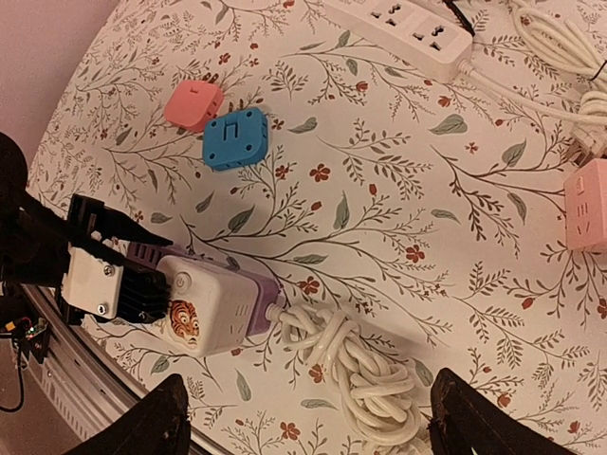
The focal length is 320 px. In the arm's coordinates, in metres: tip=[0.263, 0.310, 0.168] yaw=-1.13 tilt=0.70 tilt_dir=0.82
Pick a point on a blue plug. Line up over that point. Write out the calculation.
Blue plug: at (234, 142)
Going straight down, the gripper lands at: (368, 332)
Error right in the picture ≈ -0.112 m
Error up in the picture ≈ 0.171 m
Picture right, in the arm's axes = (cos(yaw), sin(yaw)) = (cos(-1.13), sin(-1.13)) = (0.427, -0.904)
Picture up, in the arm's axes = (-sin(yaw), cos(yaw)) = (0.904, 0.427)
Move = error right × picture right + error up × picture up = -0.112 × (0.427, -0.904) + 0.171 × (0.904, 0.427) = (0.107, 0.174) m
New position = tip + move = (0.263, 0.310) + (0.107, 0.174) = (0.370, 0.484) m
Length of the move = √(0.107² + 0.174²) = 0.204 m
Lined up before the move (within 0.02 m)? 0.204 ≥ 0.02, so no
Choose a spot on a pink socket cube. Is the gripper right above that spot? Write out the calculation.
Pink socket cube: at (194, 103)
Going straight down, the gripper lands at: (368, 332)
Error right in the picture ≈ -0.166 m
Error up in the picture ≈ 0.230 m
Picture right, in the arm's axes = (cos(yaw), sin(yaw)) = (cos(-1.13), sin(-1.13)) = (0.427, -0.904)
Picture up, in the arm's axes = (-sin(yaw), cos(yaw)) = (0.904, 0.427)
Move = error right × picture right + error up × picture up = -0.166 × (0.427, -0.904) + 0.230 × (0.904, 0.427) = (0.137, 0.248) m
New position = tip + move = (0.263, 0.310) + (0.137, 0.248) = (0.400, 0.558) m
Length of the move = √(0.137² + 0.248²) = 0.283 m
Lined up (within 0.02 m)? 0.283 ≥ 0.02, so no
